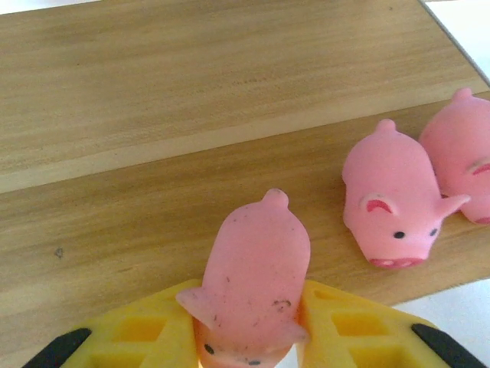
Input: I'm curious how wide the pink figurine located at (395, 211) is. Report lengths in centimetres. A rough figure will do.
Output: 4 cm
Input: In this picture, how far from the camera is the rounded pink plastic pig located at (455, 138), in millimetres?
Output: 109 mm
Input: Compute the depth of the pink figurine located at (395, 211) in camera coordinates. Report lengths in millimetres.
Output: 92 mm
